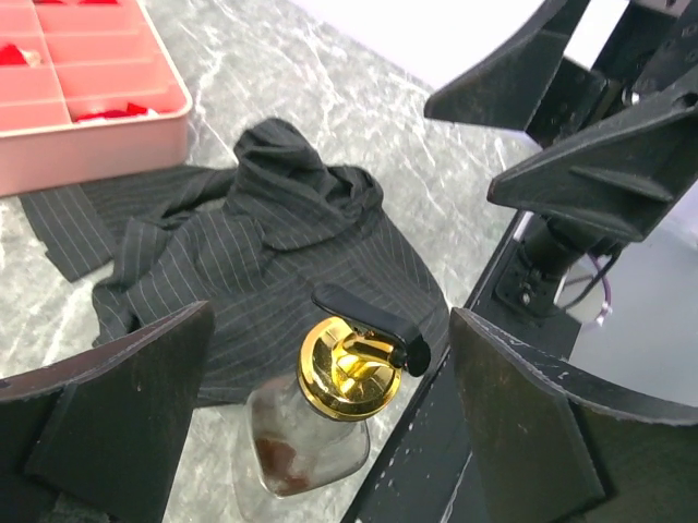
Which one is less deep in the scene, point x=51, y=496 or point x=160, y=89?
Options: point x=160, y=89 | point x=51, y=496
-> point x=51, y=496
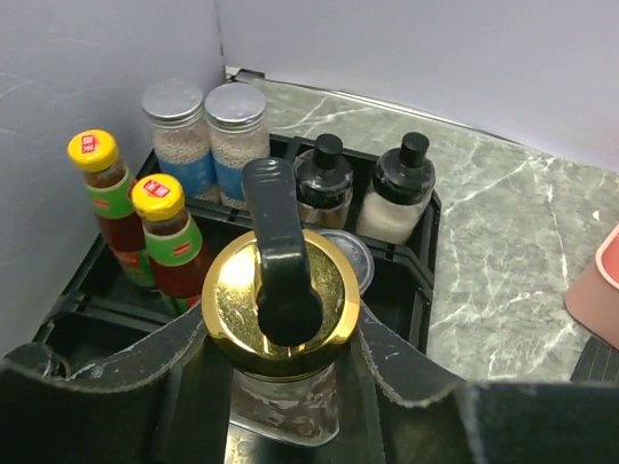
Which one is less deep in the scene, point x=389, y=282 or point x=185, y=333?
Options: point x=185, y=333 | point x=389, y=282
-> point x=185, y=333
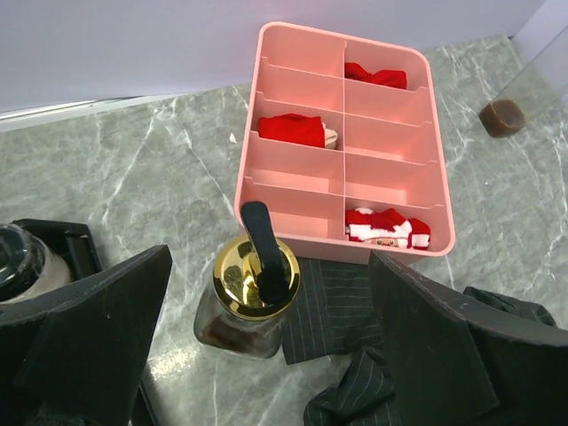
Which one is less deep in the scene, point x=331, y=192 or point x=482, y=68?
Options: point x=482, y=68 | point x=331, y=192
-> point x=331, y=192
